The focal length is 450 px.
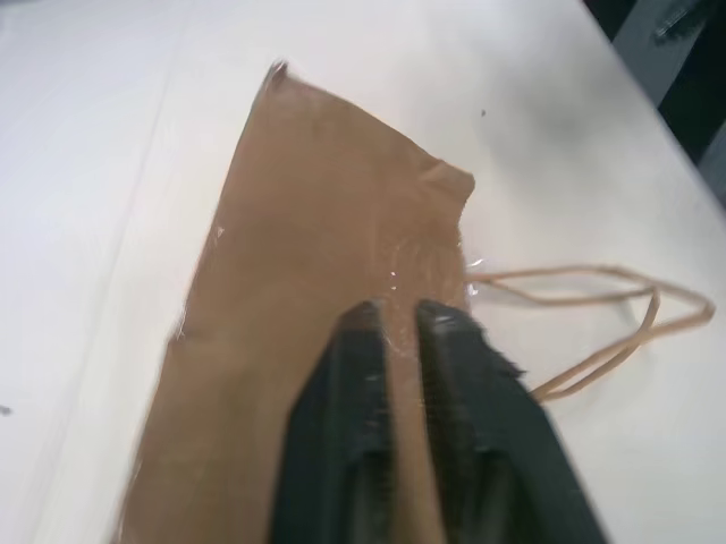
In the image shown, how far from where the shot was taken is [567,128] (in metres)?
0.30

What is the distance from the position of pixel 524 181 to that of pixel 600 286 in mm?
83

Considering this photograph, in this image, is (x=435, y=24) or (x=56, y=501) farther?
(x=435, y=24)

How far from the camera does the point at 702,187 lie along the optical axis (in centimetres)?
26.5

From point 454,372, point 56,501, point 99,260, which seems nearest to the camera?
point 454,372

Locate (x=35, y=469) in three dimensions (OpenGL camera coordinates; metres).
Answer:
(-0.173, -0.103, -0.234)

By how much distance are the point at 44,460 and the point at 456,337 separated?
10.21 inches

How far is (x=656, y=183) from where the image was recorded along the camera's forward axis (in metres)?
0.27

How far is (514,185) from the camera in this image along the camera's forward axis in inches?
11.12

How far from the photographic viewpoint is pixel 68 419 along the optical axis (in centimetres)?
24.6

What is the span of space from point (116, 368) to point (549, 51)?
0.38 meters

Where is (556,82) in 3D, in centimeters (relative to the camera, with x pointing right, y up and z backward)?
(14.3, 14.3, -33.3)

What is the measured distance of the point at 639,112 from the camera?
305 mm

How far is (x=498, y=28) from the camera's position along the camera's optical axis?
38.0cm

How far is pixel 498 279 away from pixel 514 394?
0.610 ft

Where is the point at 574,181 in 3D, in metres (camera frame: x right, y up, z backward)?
(0.131, 0.057, -0.279)

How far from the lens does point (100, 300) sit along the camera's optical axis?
28.7 centimetres

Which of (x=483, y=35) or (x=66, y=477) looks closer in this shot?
(x=66, y=477)

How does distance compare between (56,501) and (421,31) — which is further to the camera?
(421,31)

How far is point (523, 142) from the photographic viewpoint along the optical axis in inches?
11.94

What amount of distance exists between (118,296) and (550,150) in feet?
0.98

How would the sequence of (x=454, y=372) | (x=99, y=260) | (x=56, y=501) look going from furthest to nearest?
1. (x=99, y=260)
2. (x=56, y=501)
3. (x=454, y=372)

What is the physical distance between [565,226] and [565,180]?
37 mm
